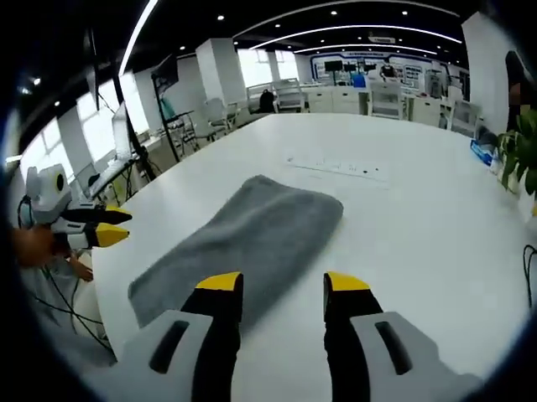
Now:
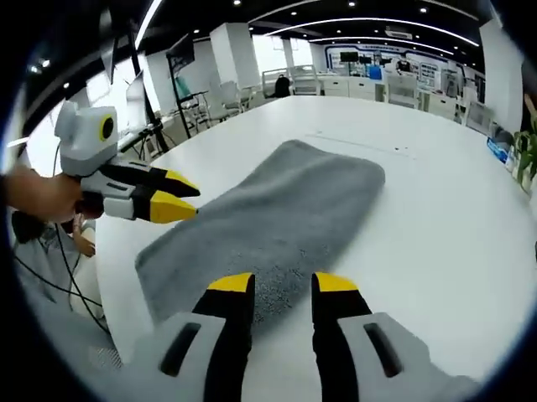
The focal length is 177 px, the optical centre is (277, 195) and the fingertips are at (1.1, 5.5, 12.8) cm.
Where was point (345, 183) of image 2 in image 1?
[300, 221]
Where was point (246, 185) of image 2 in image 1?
[212, 225]
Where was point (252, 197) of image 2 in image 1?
[215, 238]
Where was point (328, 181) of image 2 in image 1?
[284, 219]
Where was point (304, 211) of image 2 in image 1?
[263, 248]
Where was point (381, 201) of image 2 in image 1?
[342, 231]
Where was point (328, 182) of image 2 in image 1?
[284, 220]
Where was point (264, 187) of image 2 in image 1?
[227, 228]
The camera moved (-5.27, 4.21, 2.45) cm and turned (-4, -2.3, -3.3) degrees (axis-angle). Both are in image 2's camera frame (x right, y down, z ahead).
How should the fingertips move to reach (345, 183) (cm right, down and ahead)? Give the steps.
Match in image 1: (300, 221)
Lens distortion: too large to triangulate
Estimated depth ≈ 24.9 cm
Right of the camera ≈ 10.0 cm
Down from the camera ≈ -1.8 cm
Offset = (right, down, depth) - fingertips = (10.0, -1.8, 24.9) - (1.1, 5.5, 12.8) = (8.9, -7.3, 12.1) cm
Would closing now pinch that exact spot? no
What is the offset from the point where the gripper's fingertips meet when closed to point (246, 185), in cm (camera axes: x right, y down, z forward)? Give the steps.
Match in image 1: (212, 225)
Lens distortion: too large to triangulate
Estimated depth ≈ 29.6 cm
Right of the camera ≈ -5.3 cm
Down from the camera ≈ -1.8 cm
Offset = (right, down, depth) - fingertips = (-5.3, -1.8, 29.6) - (1.1, 5.5, 12.8) = (-6.4, -7.3, 16.8) cm
Would closing now pinch that exact spot? no
